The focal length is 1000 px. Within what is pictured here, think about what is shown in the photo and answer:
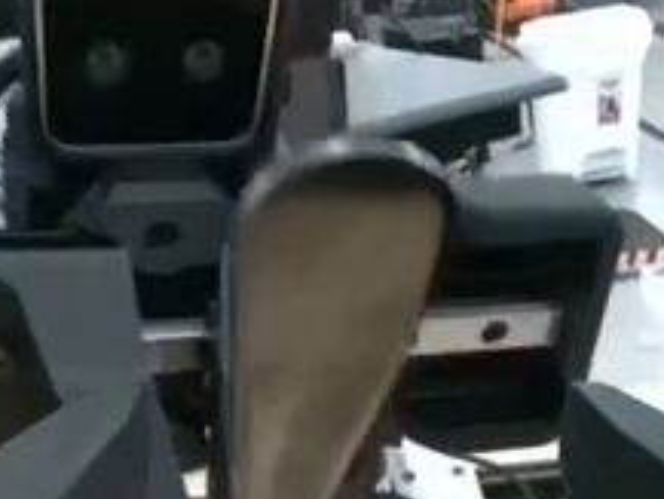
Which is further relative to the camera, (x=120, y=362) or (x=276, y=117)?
(x=276, y=117)

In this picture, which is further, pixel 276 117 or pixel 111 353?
pixel 276 117

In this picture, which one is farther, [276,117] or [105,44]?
[276,117]

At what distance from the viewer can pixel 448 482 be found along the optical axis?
619mm

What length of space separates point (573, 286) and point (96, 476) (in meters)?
0.145

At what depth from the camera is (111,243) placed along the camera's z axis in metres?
0.188

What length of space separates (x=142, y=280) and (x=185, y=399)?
0.083 ft

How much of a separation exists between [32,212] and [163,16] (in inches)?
1.87

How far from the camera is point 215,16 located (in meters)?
0.180

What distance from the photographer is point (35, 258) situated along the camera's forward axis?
0.166m

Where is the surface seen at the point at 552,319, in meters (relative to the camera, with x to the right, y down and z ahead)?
(0.045, 0.015, 0.209)

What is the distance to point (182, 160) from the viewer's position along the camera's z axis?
201 millimetres

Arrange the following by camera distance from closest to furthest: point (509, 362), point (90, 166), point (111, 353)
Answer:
1. point (111, 353)
2. point (90, 166)
3. point (509, 362)

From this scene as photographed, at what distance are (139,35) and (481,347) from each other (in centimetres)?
9.3

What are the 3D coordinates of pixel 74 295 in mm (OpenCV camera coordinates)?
(-44, 8, 166)

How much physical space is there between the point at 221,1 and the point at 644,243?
327.3 cm

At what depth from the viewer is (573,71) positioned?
3630mm

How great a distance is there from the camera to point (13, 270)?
16.4 cm

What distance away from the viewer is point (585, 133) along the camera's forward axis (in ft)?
12.231

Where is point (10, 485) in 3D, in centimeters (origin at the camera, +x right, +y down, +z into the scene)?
(-2.5, 1.9, 7.6)

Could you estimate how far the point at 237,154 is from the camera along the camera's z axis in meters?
0.205

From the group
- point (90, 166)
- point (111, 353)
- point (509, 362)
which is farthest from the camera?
point (509, 362)
